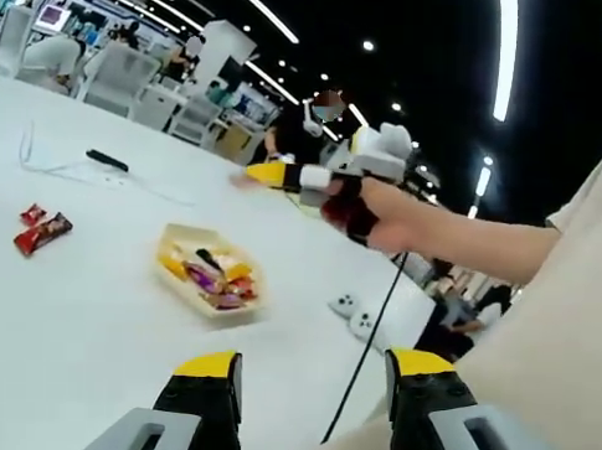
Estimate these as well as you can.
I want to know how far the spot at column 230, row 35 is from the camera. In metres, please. 4.06 m
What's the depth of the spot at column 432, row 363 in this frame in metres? 0.08 m
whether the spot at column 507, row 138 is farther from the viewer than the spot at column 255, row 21 no
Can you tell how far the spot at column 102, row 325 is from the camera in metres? 0.21 m
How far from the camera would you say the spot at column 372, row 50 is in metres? 3.16 m
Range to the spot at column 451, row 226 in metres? 0.27 m
